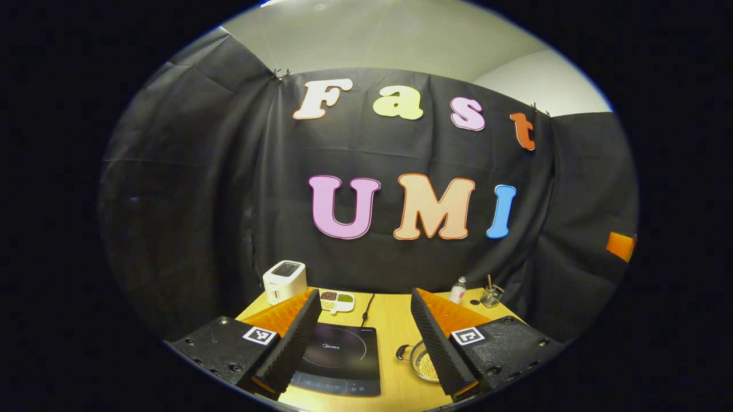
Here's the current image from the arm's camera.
I'm wondering how far the wooden table at <395, 332> is from point <516, 163>. Tell me briefly.
I'd say 105.1 centimetres.
